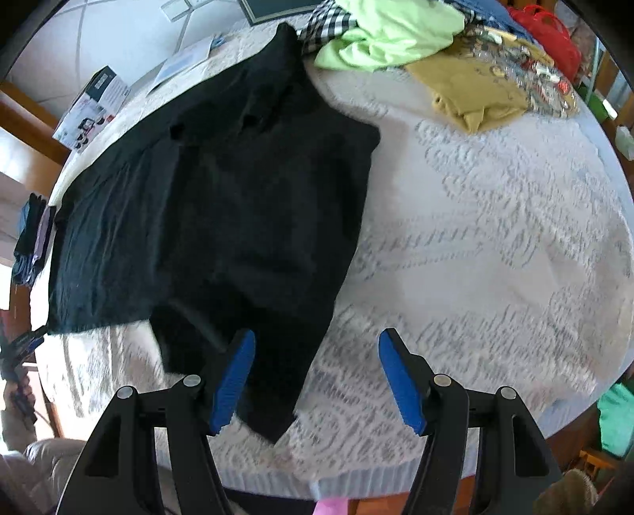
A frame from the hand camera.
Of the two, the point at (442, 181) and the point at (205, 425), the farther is the point at (442, 181).
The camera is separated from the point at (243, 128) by 0.190 metres.
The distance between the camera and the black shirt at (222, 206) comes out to 0.175 metres.
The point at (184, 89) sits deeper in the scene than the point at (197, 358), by 0.109 metres.
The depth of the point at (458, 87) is 0.140 metres.
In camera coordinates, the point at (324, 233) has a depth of 0.149 metres.
